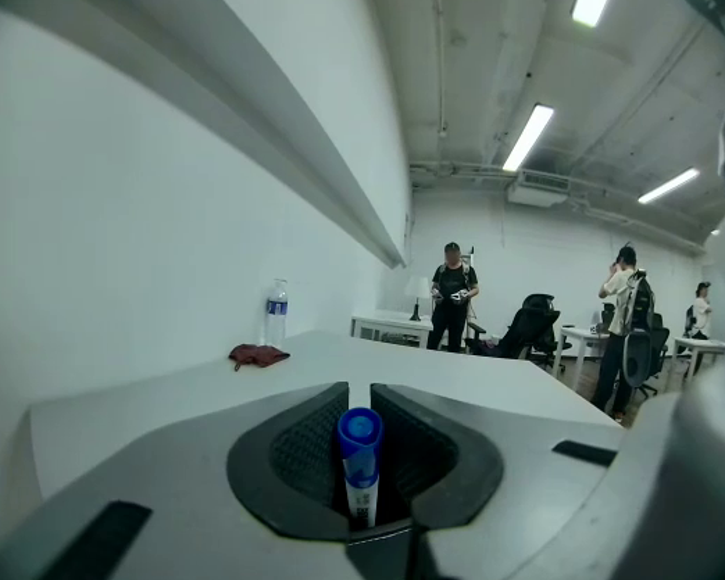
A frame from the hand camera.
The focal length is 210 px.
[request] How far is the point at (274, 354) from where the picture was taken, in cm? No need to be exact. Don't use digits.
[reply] fifty-six centimetres
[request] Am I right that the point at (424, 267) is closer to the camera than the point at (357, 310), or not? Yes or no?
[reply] no
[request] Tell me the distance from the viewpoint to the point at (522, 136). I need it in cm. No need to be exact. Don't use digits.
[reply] one hundred fifty-five centimetres
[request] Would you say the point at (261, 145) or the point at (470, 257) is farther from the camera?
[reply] the point at (470, 257)
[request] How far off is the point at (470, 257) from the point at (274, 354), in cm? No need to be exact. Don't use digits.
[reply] three hundred thirty-nine centimetres
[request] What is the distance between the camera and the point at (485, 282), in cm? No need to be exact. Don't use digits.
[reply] three hundred twenty-one centimetres
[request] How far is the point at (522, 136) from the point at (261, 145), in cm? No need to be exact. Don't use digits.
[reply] two hundred forty-eight centimetres
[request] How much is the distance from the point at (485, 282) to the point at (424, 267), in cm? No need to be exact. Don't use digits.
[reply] one hundred five centimetres
